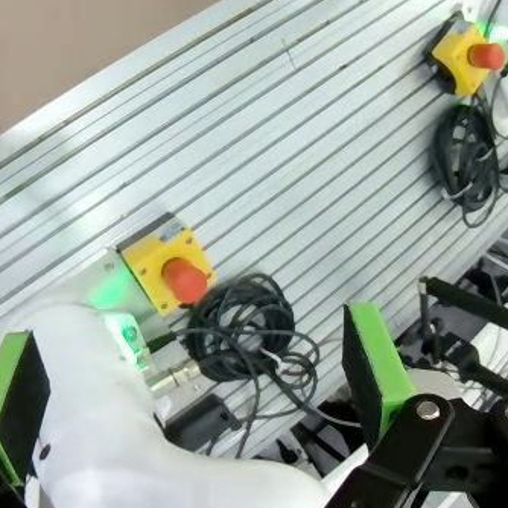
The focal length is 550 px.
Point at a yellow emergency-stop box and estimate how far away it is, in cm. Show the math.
Position in the image: (163, 242)
Edges: (140, 283), (199, 244)
Size in pixels = sqrt((199 - 140)^2 + (283 - 244)^2) = 71 px
Physical size ≈ 7.2 cm
Depth = focal length * physical size / size in pixels = 550 * 7.2 / 71 = 55.8 cm
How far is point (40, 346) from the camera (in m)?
0.516
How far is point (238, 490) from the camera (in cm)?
32.2
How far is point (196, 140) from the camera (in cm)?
60.9
